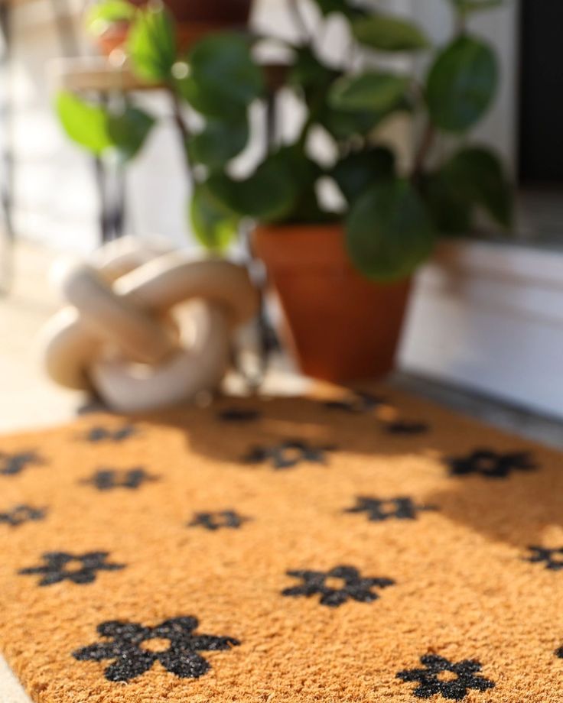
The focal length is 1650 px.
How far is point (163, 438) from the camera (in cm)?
132.4
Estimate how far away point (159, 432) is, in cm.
134.1
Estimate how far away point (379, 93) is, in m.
1.325
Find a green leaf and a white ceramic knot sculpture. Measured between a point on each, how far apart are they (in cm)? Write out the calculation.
Green leaf: pixel (389, 231), depth ≈ 135.8 cm
White ceramic knot sculpture: pixel (146, 325), depth ≈ 137.1 cm
Offset in the image plane ≈ 21.6 cm
Depth offset = 137.1 - 135.8 = 1.3 cm
Total distance = √(offset in the image plane² + depth offset²) = √(21.6² + 1.3²) = 21.6 cm
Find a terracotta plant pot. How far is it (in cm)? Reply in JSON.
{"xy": [330, 304], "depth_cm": 145.5}
